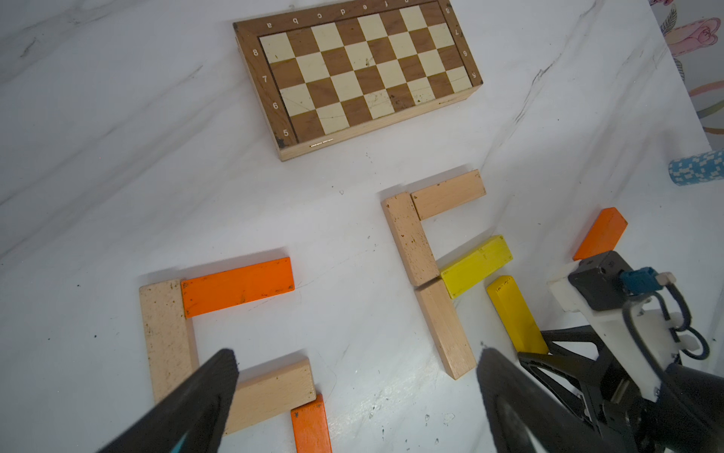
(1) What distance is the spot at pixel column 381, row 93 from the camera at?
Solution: Close to 10.2 inches.
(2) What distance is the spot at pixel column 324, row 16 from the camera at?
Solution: Close to 10.1 inches.
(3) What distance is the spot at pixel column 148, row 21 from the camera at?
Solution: Close to 9.7 inches.
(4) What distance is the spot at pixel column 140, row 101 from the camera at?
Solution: Close to 9.3 inches.
